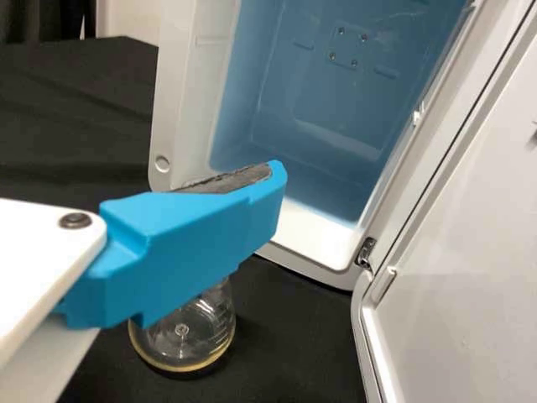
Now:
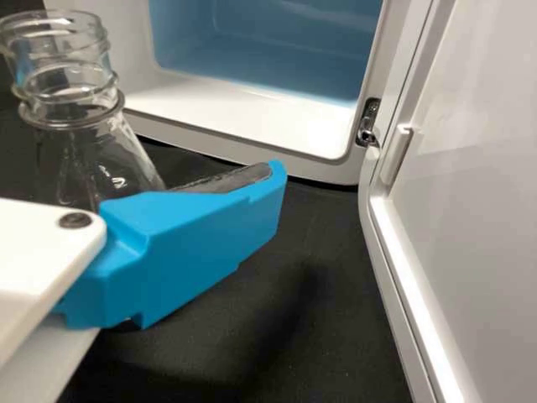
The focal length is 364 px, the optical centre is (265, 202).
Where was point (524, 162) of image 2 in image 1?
[456, 320]
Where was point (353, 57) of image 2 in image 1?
[354, 183]
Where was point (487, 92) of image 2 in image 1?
[441, 272]
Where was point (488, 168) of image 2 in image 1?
[438, 315]
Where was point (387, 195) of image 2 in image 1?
[374, 308]
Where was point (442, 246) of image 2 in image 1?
[408, 355]
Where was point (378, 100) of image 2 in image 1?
[375, 240]
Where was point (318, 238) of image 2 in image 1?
[320, 330]
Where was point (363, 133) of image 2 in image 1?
[362, 260]
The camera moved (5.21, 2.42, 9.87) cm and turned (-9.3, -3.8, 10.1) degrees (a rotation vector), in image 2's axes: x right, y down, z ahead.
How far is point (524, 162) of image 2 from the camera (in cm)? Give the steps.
Same point in image 1: (456, 320)
Lens distortion: small
Without the rotation = (456, 320) rotated by (9.3, 3.8, -10.1) degrees = (494, 224)
Shift in y = 224 - 162 = 62 px
Pixels from centre = 224 - 202 = 22 px
Depth = (focal length * move down - pixels from centre * move ahead) / shift = (364 * 2.42 - 22 * 9.87) / 62 = (880.88 - 217.14) / 62 = 663.74 / 62 = 10.7 cm
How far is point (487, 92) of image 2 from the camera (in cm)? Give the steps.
Same point in image 1: (441, 272)
Lens distortion: small
Without the rotation = (441, 272) rotated by (9.3, 3.8, -10.1) degrees = (474, 179)
Shift in y = 179 - 92 = 87 px
Pixels from centre = 179 - 202 = -23 px
Depth = (focal length * move down - pixels from centre * move ahead) / shift = (364 * 2.42 - (-23) * 9.87) / 87 = (880.88 - (-227.01)) / 87 = 1107.89 / 87 = 12.7 cm
